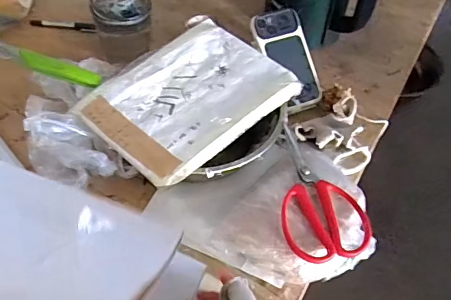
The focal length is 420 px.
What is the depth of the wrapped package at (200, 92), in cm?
53.8
